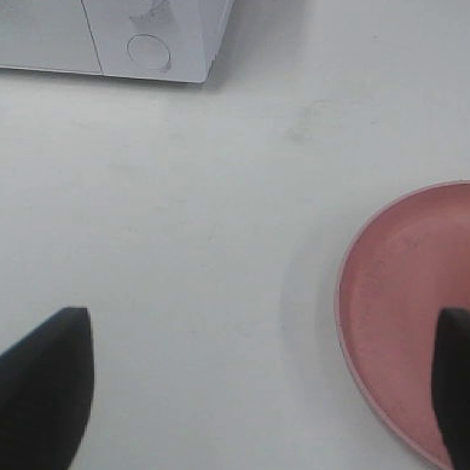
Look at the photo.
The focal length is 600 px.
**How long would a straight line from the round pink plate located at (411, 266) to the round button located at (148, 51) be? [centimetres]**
27.6 centimetres

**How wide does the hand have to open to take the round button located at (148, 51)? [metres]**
0.035 metres

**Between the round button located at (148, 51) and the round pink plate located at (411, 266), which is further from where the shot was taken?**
The round button

